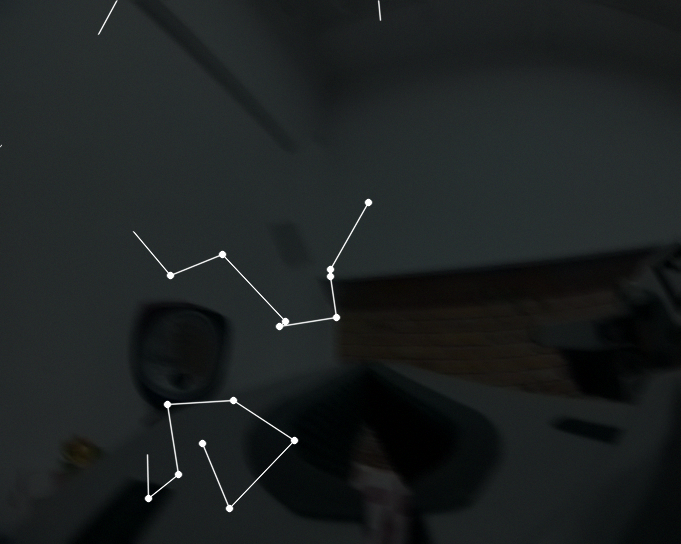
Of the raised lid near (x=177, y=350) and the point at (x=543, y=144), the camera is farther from the point at (x=543, y=144).
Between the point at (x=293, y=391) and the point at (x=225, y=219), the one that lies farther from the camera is the point at (x=225, y=219).
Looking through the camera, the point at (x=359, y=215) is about 97.6 centimetres away.
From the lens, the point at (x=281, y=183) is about 102.5 centimetres away.
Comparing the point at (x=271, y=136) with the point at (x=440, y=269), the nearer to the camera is the point at (x=440, y=269).
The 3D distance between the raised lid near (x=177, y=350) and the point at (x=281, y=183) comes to 87.3 centimetres.
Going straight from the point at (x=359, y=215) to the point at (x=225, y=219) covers 58.0 centimetres.
